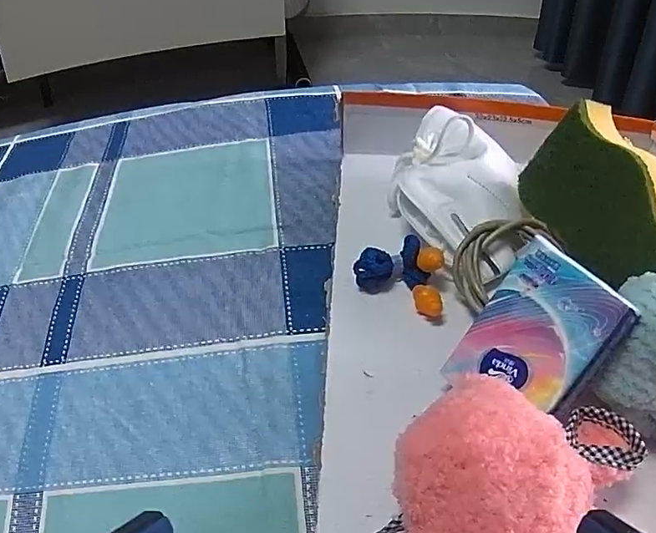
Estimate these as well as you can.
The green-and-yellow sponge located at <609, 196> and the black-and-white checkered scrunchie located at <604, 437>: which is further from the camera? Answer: green-and-yellow sponge
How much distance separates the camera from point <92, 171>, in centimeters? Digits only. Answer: 45.5
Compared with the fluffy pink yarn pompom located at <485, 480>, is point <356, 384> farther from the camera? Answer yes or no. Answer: yes
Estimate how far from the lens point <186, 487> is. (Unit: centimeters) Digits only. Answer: 24.7
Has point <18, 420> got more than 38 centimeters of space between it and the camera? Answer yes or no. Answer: no
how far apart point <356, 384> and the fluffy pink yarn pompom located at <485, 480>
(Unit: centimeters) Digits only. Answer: 11.1
